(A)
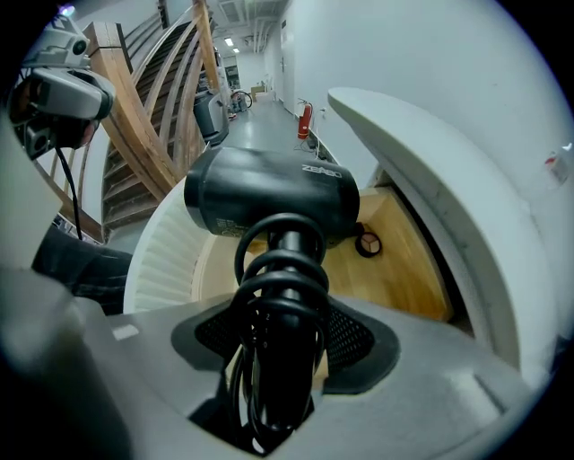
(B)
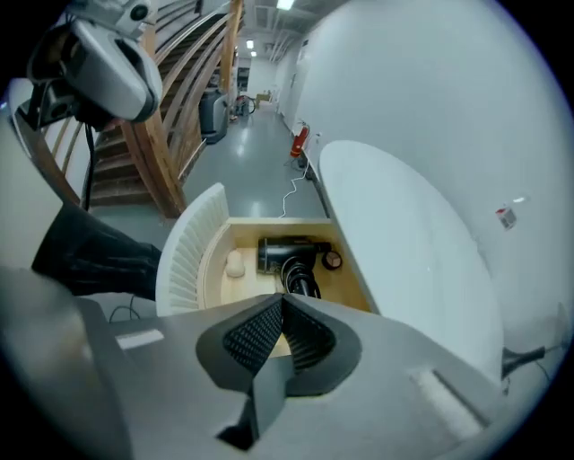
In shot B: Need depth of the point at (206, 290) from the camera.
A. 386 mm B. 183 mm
B
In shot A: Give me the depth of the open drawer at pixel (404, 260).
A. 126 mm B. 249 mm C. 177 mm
C
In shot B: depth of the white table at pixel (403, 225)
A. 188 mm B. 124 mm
B
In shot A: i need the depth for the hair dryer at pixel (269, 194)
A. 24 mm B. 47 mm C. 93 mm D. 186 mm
C
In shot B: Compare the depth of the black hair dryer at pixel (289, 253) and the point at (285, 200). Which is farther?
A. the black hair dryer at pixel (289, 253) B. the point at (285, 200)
B
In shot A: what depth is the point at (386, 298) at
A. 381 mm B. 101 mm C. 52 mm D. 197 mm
D
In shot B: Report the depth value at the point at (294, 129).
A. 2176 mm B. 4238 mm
A
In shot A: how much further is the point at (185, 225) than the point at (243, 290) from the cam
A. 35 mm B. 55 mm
B
